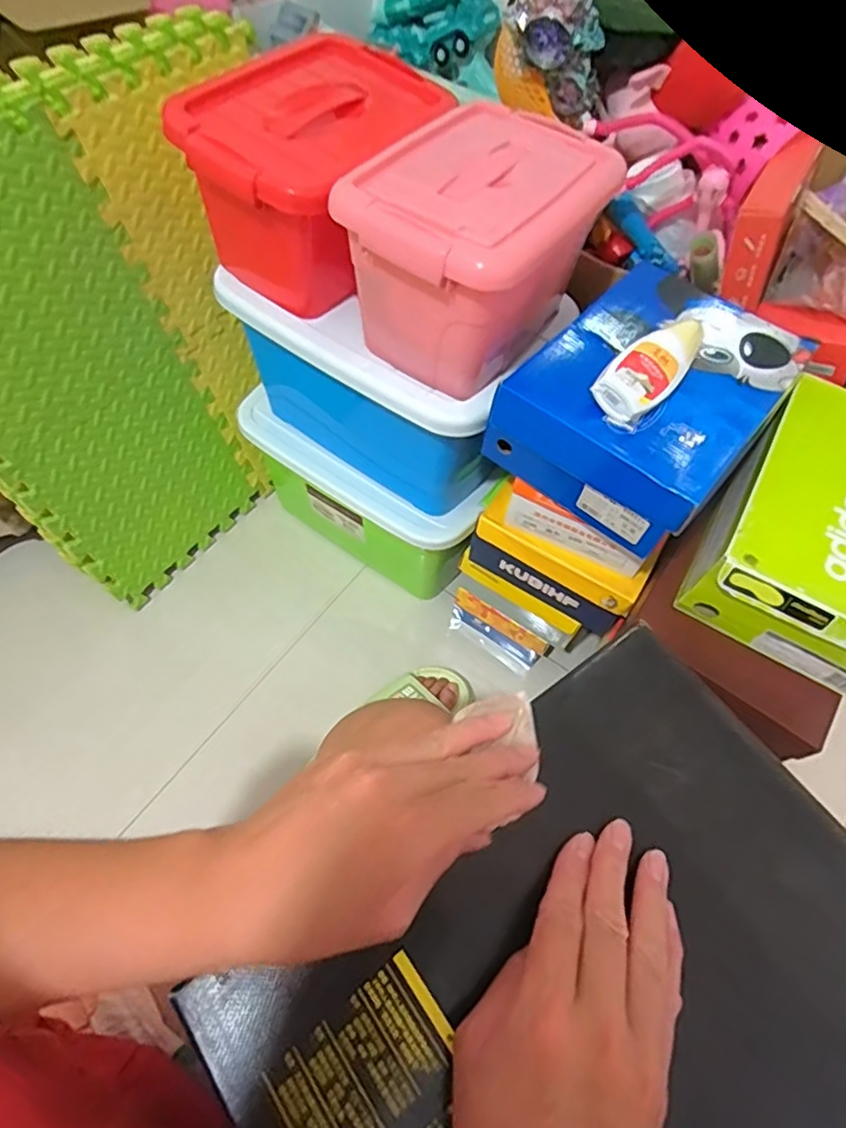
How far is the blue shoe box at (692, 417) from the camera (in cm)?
61.5
